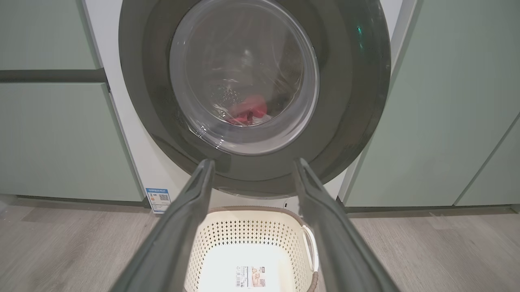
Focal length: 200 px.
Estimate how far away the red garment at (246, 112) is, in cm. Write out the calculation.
Real size: about 5.9 cm
Endpoints: (241, 102), (252, 122)
Size in pixels = sqrt((252 - 241)^2 + (122 - 102)^2) = 23 px
Distance = focal length * real size / size in pixels = 200 * 5.9 / 23 = 51.3 cm
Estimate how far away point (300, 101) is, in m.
0.456
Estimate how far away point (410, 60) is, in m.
0.423
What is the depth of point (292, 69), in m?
0.442
